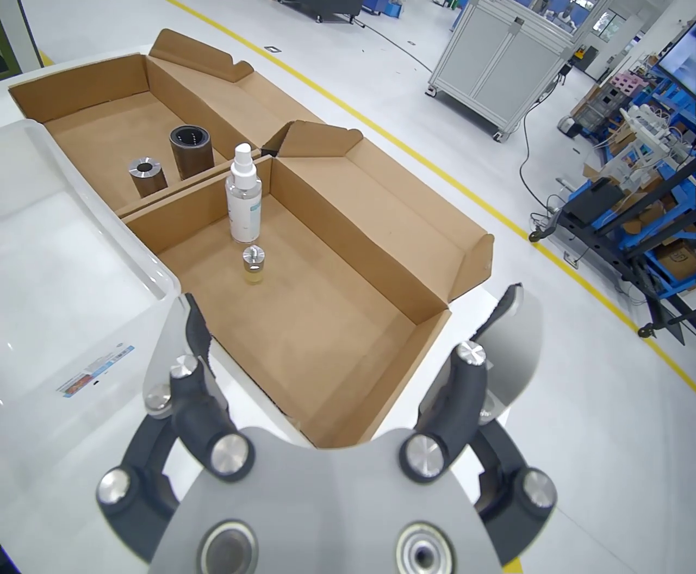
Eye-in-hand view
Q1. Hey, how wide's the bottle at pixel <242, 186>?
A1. About 1.5 inches

